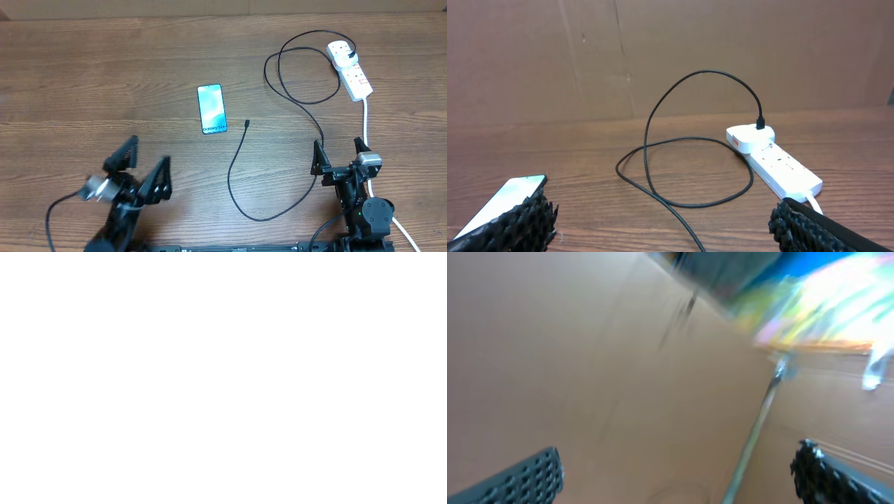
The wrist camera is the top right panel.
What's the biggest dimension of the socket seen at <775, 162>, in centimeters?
10.5

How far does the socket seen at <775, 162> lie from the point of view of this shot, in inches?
14.2

